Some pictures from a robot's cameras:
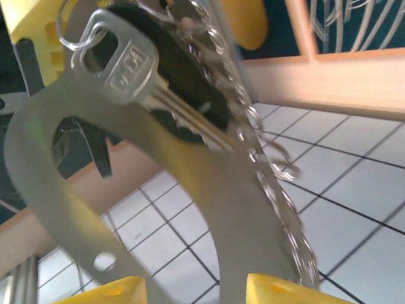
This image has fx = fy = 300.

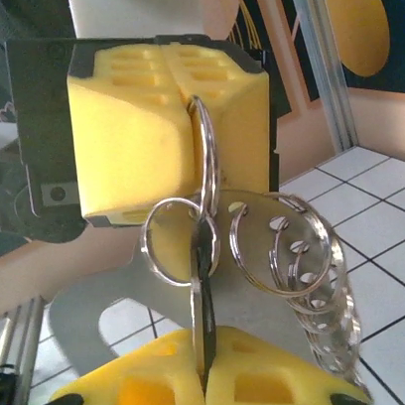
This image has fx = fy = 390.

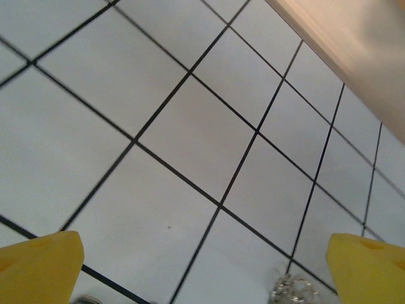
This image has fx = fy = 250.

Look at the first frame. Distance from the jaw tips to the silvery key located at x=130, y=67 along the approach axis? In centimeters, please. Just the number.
1.5
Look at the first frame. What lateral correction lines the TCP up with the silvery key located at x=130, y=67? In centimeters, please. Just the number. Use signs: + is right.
-1.8
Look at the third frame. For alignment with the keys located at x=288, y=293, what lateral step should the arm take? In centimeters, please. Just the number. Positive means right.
8.4
